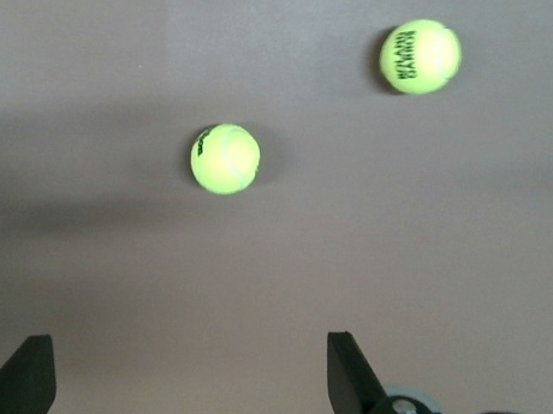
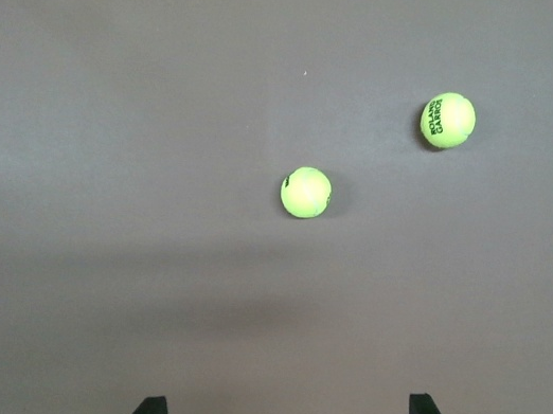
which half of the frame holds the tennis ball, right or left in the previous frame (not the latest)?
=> right
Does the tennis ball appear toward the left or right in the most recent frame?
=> right
